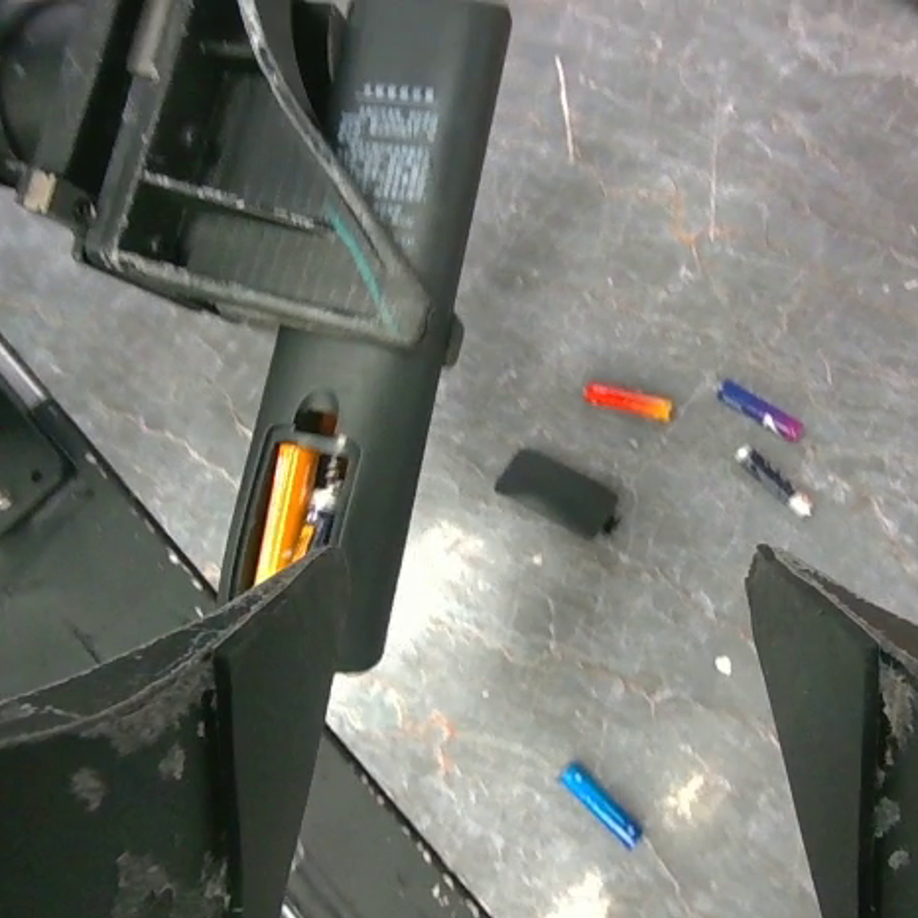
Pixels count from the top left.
[request] lateral delta fingertips to the blue battery at <574, 777>
[reply] right: 0.011 metres
[request] Is the orange battery at <658, 408> less than 0.17 metres from where the fingers end?
[reply] no
[request] Project the fingertip-to-blue battery at <574, 777> vector onto the approach axis: how long is it?
[reply] around 0.030 metres
